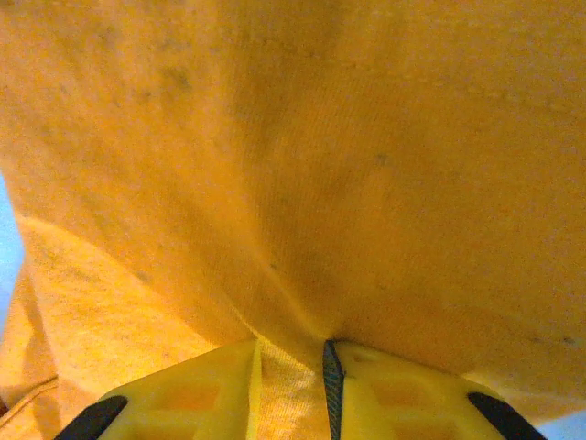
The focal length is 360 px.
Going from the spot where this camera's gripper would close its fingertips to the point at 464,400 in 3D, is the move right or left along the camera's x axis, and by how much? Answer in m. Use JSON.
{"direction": "right", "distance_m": 0.028}

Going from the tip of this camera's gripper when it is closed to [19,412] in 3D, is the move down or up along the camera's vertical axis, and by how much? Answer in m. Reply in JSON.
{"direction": "down", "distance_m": 0.041}

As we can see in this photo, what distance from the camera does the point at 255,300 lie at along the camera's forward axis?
87 mm

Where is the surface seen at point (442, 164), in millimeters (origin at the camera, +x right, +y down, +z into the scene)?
(27, -10, 63)

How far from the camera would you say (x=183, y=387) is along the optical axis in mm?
70

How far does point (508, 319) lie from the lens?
0.231ft

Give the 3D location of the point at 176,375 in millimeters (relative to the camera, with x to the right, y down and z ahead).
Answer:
(-22, 31, 71)

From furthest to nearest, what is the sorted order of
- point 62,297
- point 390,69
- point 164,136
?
point 62,297 > point 164,136 > point 390,69

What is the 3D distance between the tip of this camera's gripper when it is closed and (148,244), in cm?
4.8

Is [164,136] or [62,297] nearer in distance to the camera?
[164,136]

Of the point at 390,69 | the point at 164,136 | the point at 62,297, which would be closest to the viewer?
the point at 390,69

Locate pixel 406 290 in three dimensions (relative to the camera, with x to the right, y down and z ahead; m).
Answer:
(0.024, 0.014, 0.074)

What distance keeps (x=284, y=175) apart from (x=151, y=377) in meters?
0.047

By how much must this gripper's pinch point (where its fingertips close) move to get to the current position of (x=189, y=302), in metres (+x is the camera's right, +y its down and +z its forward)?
(-0.028, -0.013, 0.004)

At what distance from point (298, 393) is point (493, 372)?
0.046 metres

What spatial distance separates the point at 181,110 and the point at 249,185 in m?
0.022

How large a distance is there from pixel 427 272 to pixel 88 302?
9.6 cm

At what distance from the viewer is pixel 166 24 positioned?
0.068 metres

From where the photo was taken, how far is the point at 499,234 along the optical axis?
2.61 inches

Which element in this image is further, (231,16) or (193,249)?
(193,249)

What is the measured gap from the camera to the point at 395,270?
0.073 meters

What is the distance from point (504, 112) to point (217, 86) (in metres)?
0.051

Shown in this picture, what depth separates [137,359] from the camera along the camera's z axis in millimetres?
108

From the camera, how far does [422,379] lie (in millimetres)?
69

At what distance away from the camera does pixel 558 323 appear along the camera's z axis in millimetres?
68

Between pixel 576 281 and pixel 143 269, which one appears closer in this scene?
pixel 576 281

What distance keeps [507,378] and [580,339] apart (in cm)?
1.5
